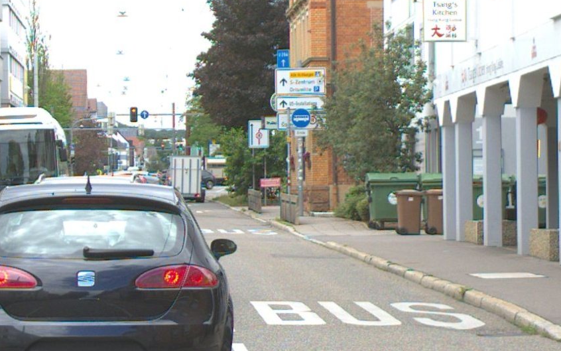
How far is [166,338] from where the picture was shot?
12631mm

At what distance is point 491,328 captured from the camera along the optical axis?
75.1 feet

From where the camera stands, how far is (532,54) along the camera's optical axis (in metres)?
38.6

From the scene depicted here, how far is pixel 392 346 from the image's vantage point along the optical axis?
19.8 m

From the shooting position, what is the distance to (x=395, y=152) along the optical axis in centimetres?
6028

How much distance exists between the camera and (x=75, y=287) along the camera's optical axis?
12.6 m

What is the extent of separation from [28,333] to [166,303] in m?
0.79

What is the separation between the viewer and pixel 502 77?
139 feet

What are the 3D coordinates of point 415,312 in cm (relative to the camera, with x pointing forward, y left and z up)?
(2475, -147, -148)

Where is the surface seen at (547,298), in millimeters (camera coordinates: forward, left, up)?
(25135, -2931, -1348)

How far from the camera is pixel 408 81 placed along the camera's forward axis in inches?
2340

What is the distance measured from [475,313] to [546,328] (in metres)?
2.26

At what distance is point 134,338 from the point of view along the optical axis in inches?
495

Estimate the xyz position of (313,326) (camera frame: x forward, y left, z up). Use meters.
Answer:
(22.27, -0.33, -1.47)

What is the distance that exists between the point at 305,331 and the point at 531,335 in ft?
7.15
